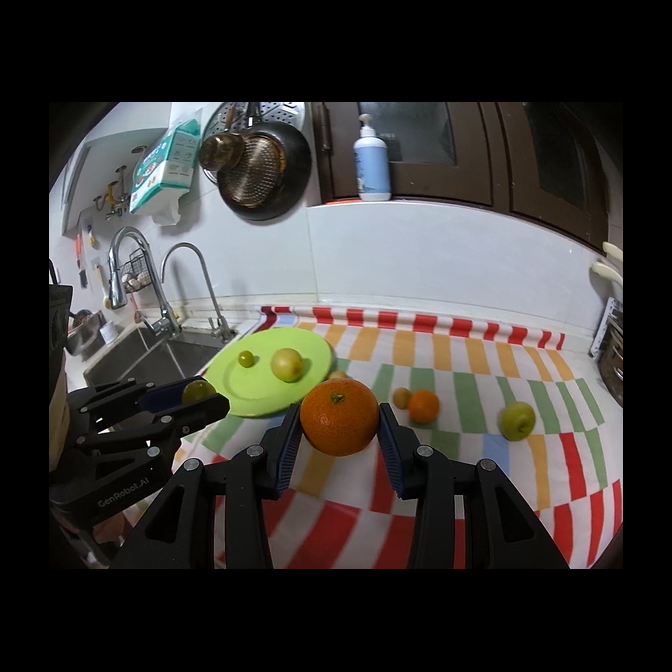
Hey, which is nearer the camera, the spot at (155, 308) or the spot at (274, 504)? the spot at (274, 504)
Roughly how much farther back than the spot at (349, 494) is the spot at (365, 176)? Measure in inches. approx. 4.5 inches
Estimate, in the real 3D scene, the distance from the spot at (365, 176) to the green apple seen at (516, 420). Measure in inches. approx. 17.3 inches
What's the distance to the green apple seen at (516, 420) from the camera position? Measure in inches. approx. 7.3 inches
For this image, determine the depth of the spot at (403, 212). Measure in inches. approx. 12.6 inches
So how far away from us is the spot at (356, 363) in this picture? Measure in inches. approx. 14.2 inches
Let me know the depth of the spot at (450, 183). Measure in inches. approx. 12.0 inches
